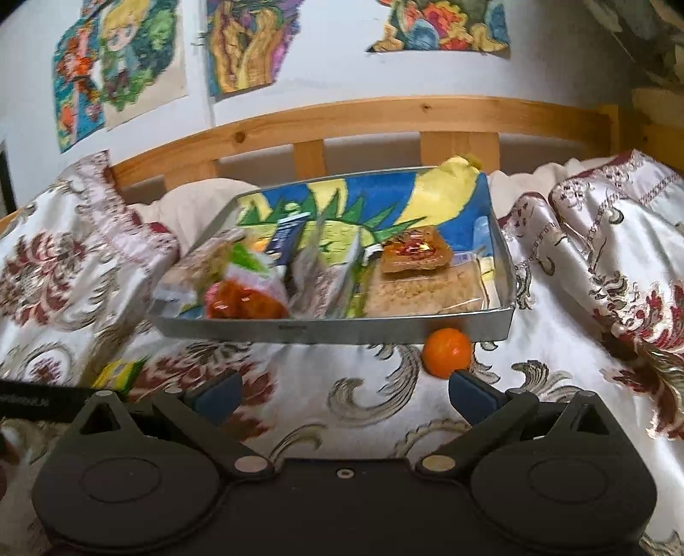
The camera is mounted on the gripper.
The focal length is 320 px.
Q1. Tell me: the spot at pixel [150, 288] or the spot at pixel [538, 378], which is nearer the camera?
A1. The spot at pixel [538, 378]

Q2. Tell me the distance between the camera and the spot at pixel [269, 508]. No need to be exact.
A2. About 4 cm

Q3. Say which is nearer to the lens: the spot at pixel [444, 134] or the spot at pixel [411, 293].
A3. The spot at pixel [411, 293]

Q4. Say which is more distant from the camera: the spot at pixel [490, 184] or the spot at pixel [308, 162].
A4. The spot at pixel [308, 162]

